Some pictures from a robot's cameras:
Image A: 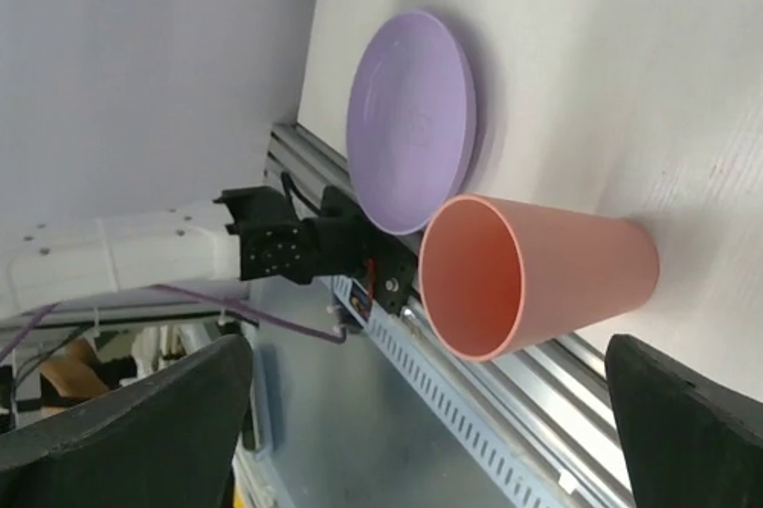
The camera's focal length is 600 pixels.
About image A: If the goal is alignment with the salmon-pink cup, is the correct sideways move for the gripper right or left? right
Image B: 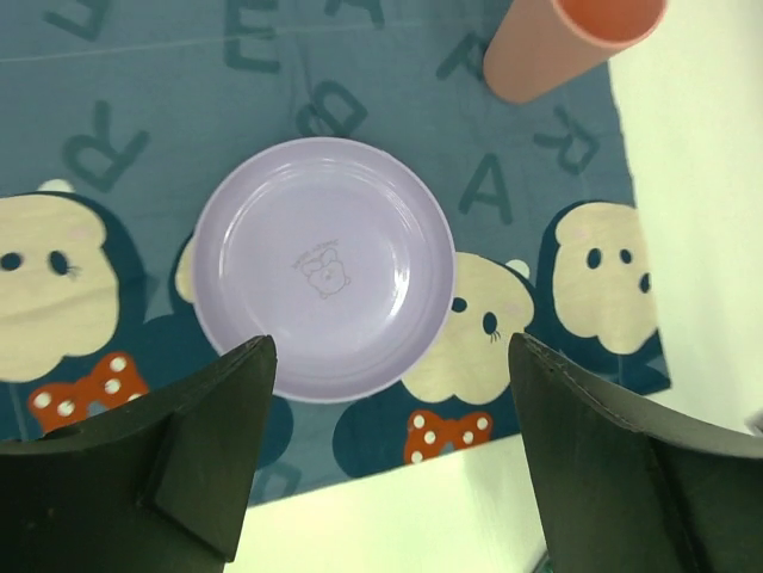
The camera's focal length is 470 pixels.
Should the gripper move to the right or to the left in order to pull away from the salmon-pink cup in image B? left
